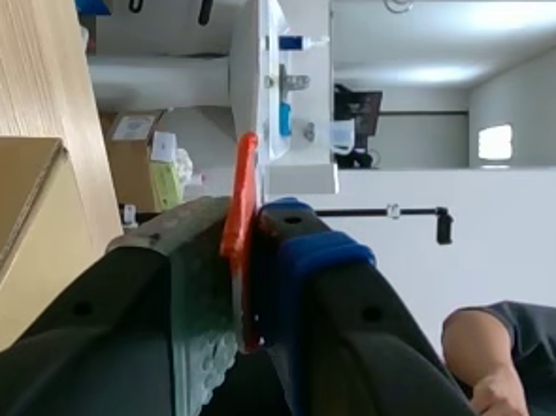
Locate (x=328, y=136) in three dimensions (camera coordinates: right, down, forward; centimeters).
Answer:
(16.4, -22.8, 234.6)

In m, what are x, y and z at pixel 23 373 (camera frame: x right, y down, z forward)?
(-0.026, 0.017, 0.076)

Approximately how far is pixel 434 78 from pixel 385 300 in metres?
2.776

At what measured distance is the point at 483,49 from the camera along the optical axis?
254.6cm

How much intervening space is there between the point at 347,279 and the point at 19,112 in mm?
383

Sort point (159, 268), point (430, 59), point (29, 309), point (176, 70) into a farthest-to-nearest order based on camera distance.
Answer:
point (430, 59)
point (176, 70)
point (29, 309)
point (159, 268)

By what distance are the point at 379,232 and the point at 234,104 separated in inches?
25.47

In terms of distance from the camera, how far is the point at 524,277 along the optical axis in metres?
2.407

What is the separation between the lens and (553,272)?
2398mm

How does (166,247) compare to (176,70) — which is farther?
(176,70)

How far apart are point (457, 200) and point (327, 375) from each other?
2.377 metres

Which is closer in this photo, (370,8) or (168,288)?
(168,288)

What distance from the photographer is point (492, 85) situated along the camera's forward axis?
8.968ft

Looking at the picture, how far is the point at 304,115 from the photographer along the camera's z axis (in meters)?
2.354

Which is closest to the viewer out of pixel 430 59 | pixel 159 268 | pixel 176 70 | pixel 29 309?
pixel 159 268

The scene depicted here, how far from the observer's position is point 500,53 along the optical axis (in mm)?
2556

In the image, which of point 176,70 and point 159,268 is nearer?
point 159,268

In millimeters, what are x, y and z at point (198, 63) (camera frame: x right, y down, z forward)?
(-236, -439, 2247)

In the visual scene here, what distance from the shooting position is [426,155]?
2772mm

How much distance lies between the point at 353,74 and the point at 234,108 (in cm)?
72.6

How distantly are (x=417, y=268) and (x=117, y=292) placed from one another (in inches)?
94.42

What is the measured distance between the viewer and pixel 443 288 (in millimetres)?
2435

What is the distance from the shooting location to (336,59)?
265.0cm
